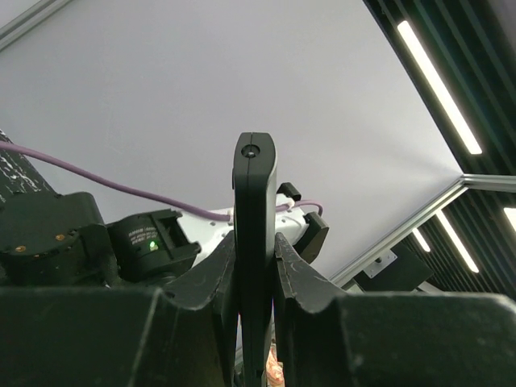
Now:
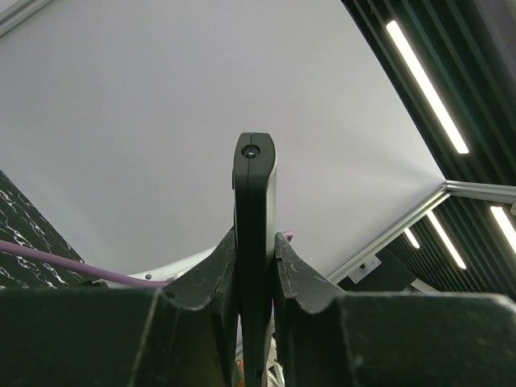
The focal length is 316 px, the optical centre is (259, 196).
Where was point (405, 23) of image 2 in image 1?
[417, 23]
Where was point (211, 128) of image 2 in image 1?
[230, 120]
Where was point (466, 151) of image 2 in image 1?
[479, 151]
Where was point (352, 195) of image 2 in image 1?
[369, 188]
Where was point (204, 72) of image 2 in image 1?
[223, 64]
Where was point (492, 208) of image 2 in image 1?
[505, 209]
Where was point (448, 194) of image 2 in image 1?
[466, 187]
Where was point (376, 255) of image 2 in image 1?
[392, 249]
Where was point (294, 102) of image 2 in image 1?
[312, 95]
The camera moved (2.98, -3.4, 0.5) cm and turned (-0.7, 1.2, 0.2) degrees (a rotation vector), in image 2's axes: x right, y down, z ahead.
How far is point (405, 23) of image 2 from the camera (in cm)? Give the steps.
In image 1: (417, 23)
Lens distortion: small
Corrected for the turn = (417, 23) rotated by (0.7, -1.2, -0.2) degrees = (409, 19)
Disparity in x = 409 - 405 = 4 px, too small to triangulate
Depth ≈ 223.6 cm
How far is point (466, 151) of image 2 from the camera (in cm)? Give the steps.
In image 1: (479, 151)
Lens distortion: small
Corrected for the turn = (479, 151) rotated by (0.7, -1.2, -0.2) degrees = (470, 147)
Disparity in x = 470 - 466 = 4 px, too small to triangulate
Depth ≈ 245.5 cm
